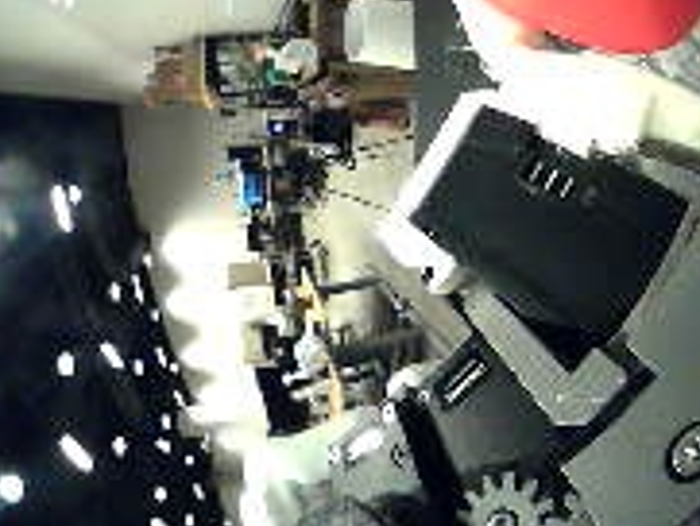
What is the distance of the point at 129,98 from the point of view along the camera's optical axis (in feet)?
12.504

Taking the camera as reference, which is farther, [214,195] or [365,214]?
[214,195]

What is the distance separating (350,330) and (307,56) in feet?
12.040

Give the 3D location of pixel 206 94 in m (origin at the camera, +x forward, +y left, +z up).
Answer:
(1.744, 1.050, 1.193)

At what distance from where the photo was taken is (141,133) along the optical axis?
4732 mm

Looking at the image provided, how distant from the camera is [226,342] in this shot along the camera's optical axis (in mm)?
6977

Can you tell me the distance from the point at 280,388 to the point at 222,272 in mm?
4718

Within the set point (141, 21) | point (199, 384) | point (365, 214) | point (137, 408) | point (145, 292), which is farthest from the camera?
point (199, 384)

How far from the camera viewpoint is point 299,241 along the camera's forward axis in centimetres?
576.6

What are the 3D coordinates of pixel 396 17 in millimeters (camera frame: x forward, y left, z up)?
(858, -199, 916)

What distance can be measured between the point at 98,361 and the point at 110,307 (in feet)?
3.387

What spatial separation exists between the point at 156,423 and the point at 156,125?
6.465 m

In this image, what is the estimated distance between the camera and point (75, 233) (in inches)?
136.70

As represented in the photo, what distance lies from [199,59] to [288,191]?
11.348 ft

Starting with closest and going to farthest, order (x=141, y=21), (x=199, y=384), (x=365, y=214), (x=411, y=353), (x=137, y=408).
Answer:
(x=141, y=21) < (x=411, y=353) < (x=365, y=214) < (x=137, y=408) < (x=199, y=384)

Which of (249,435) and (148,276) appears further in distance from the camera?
(249,435)

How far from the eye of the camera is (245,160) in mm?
4768

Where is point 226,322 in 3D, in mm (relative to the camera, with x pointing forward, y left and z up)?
(6773, 2921, -1534)

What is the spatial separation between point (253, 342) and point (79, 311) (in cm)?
346.8

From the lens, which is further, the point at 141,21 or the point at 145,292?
the point at 145,292

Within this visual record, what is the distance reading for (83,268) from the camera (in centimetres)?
366.7

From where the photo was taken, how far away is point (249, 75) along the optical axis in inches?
45.59

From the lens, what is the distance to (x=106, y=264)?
4324mm
